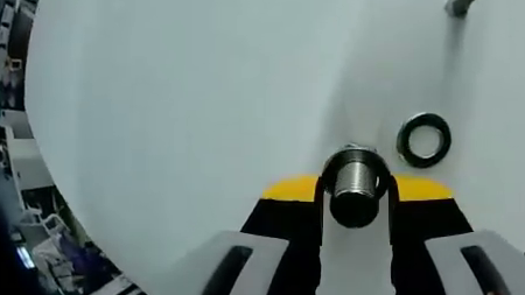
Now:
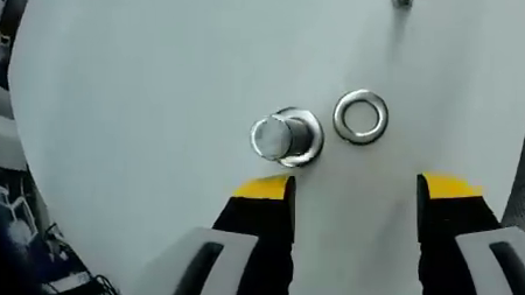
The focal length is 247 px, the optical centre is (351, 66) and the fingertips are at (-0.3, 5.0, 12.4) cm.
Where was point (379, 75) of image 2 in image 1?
[439, 94]
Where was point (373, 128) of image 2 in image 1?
[437, 150]
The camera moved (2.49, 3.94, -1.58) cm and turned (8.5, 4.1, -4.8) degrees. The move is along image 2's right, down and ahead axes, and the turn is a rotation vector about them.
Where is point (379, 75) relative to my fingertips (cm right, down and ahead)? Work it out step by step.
In image 1: (439, 94)
Lens distortion: small
Corrected for the turn = (439, 94) rotated by (-8.5, -4.1, 4.8) degrees = (418, 138)
Parallax in y = 138 - 75 = 63 px
Pixels from centre = 138 - 66 = 72 px
Depth = (focal length * move down - pixels from centre * move ahead) / parallax = (247 * 3.94 - 72 * (-1.58)) / 63 = (973.18 - (-113.76)) / 63 = 1086.94 / 63 = 17.3 cm
Right of the camera = (x - centre x) * depth / focal length = (379 - 351) * 17.3 / 247 = 2.0 cm
Down from the camera = (y - centre y) * depth / focal length = (75 - 66) * 17.3 / 247 = 0.6 cm
From the fingertips = (right, down, depth) - fingertips = (2.0, 0.6, 17.3) - (-0.3, 5.0, 12.4) = (2.3, -4.4, 4.9) cm
Is that point where the fingertips would close? no
